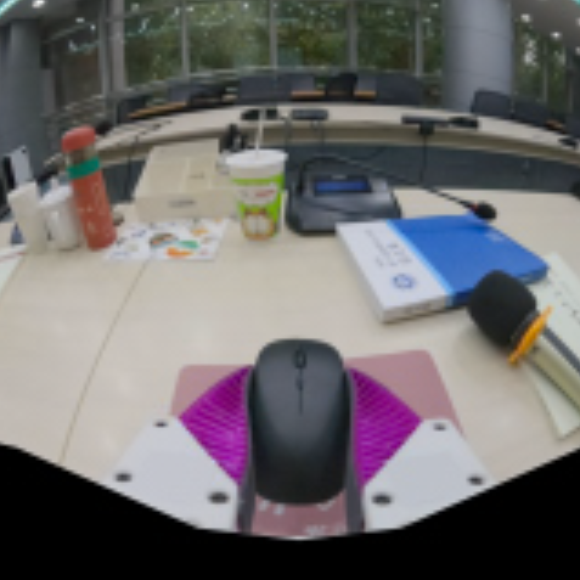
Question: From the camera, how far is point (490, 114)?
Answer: roughly 255.2 centimeters

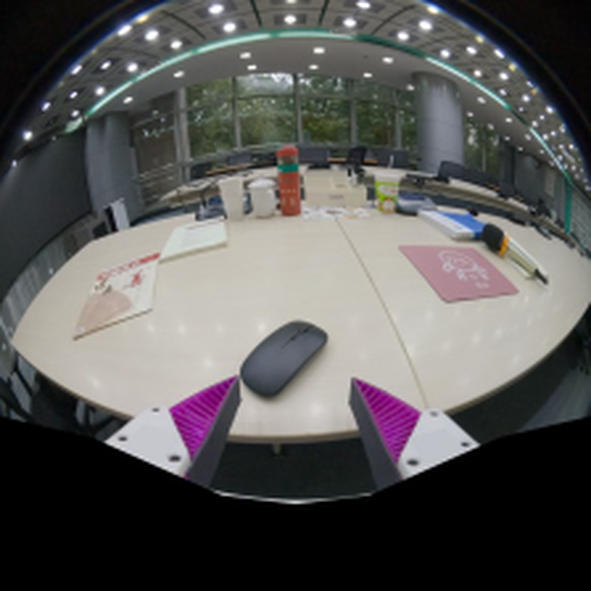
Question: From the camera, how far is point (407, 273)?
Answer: roughly 39.9 centimeters

